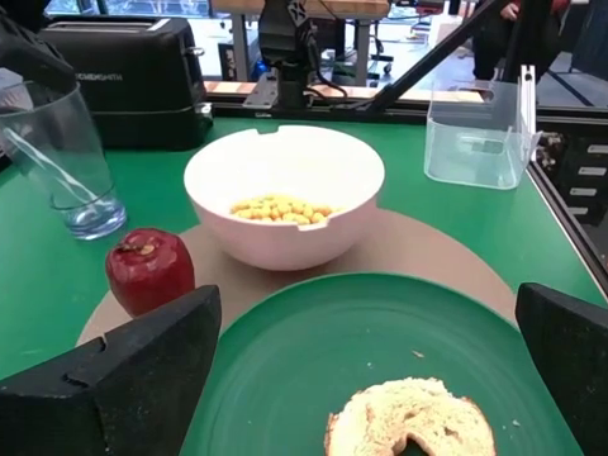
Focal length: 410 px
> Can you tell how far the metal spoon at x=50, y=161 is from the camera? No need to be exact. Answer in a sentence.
The image puts the metal spoon at x=50, y=161 at a depth of 38 centimetres.
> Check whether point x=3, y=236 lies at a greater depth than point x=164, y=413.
Yes.
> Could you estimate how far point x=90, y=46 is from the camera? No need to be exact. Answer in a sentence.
The depth at point x=90, y=46 is 54 centimetres.
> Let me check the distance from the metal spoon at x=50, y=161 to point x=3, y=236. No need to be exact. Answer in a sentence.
The Euclidean distance from the metal spoon at x=50, y=161 to point x=3, y=236 measures 15 centimetres.
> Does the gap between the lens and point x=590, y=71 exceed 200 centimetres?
Yes.
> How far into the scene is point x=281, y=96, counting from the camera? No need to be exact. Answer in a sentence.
From the lens, point x=281, y=96 is about 71 centimetres away.
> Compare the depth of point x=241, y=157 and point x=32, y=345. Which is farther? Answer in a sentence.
Of point x=241, y=157 and point x=32, y=345, the more remote from the camera is point x=241, y=157.
